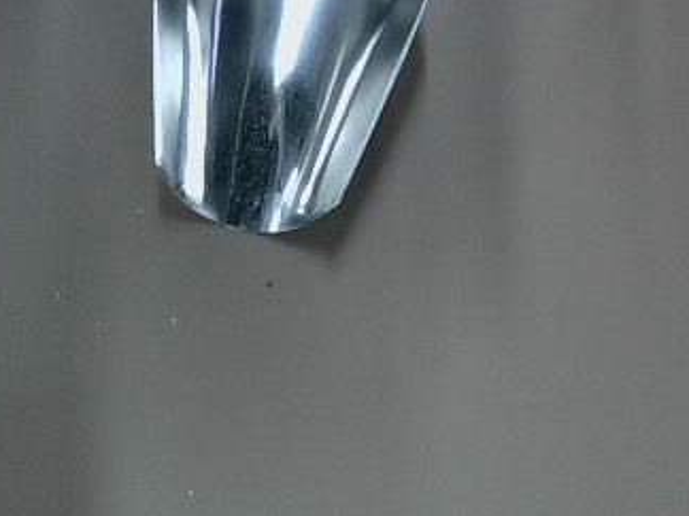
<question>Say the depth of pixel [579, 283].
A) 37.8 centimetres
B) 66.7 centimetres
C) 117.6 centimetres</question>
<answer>A</answer>
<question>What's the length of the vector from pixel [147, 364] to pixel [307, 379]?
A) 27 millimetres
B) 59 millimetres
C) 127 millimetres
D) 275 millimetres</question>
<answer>B</answer>
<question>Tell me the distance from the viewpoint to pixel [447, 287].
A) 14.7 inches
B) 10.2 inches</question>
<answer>A</answer>
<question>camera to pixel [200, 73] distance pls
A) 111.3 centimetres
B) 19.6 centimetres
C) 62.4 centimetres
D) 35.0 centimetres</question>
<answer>D</answer>
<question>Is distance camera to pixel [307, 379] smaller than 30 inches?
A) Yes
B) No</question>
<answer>A</answer>
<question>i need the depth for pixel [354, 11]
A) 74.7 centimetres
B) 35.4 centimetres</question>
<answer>B</answer>
